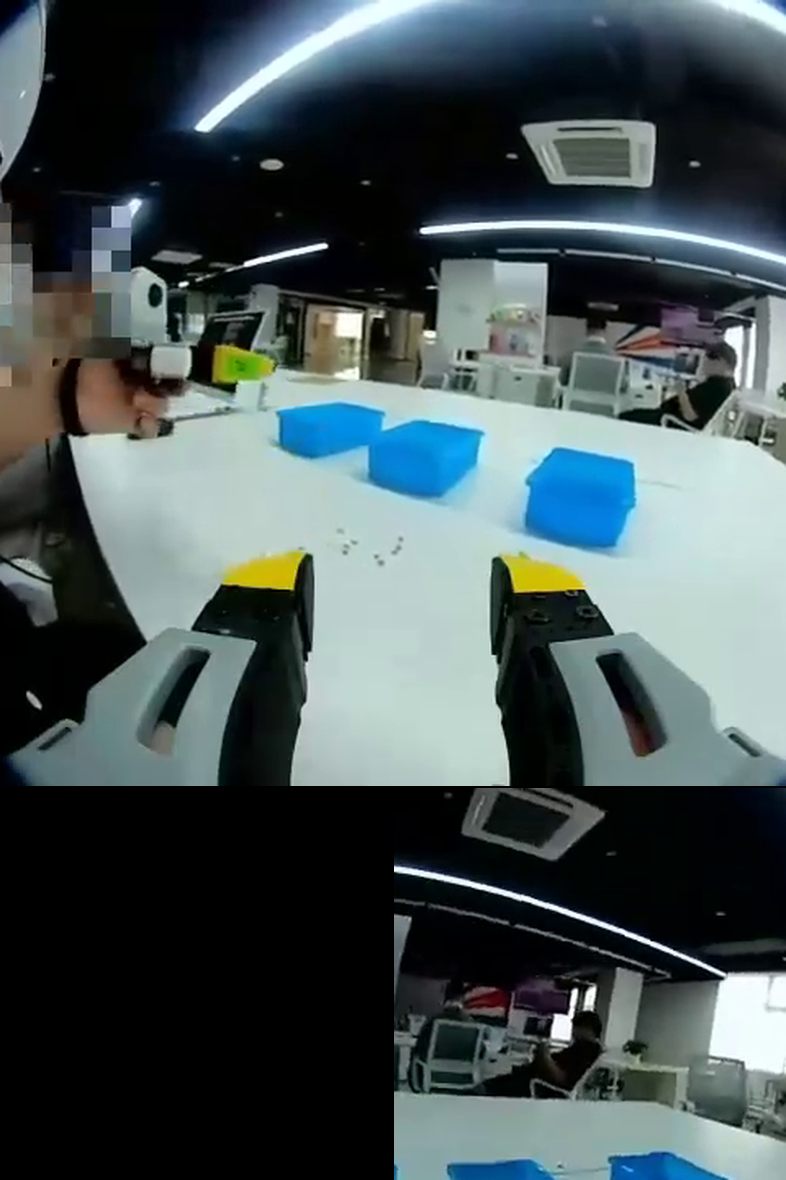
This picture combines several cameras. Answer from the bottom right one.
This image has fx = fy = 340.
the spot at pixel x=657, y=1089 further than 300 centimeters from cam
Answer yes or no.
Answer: Yes
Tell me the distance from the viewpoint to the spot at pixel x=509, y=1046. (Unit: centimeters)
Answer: Somewhere near 337.6 centimeters.
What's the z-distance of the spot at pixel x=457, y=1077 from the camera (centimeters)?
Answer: The camera is 248.6 centimeters from the spot at pixel x=457, y=1077.
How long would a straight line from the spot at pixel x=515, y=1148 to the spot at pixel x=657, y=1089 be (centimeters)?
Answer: Roughly 382.2 centimeters.
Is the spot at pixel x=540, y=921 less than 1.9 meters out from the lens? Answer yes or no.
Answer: No
